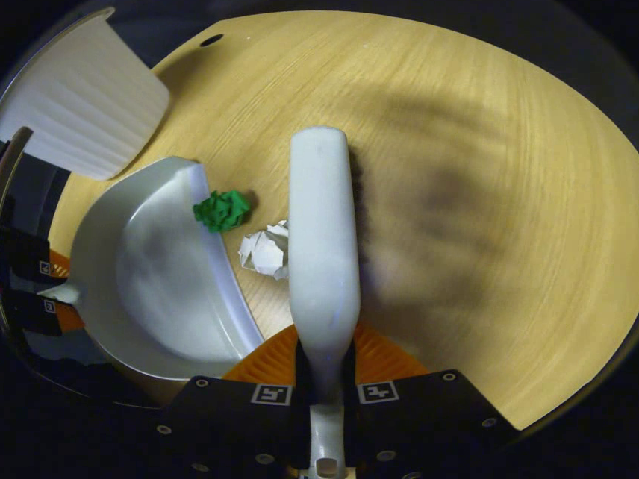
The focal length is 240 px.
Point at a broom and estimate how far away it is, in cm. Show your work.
Location: (322, 240)
Edge pixels: (290, 304), (360, 300)
Size in the image = sqrt((360 - 290)^2 + (304 - 300)^2) = 70 px
Physical size: about 3.3 cm
Distance = focal length * physical size / size in the image = 240 * 3.3 / 70 = 11.3 cm
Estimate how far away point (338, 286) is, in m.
0.105
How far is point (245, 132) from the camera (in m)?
0.207
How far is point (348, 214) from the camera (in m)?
0.119
